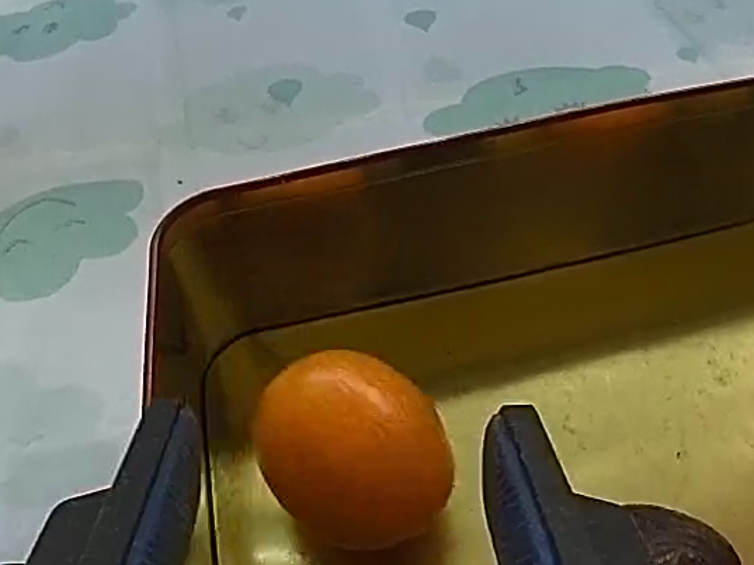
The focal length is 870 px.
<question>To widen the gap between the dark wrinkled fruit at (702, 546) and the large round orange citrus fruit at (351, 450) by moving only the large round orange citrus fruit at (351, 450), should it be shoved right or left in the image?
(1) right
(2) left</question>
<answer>2</answer>
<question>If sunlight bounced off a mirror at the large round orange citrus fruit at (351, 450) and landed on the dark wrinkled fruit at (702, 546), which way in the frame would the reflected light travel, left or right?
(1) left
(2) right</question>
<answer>2</answer>
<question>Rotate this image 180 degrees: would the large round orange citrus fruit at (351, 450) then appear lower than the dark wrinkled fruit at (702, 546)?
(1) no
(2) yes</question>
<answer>2</answer>
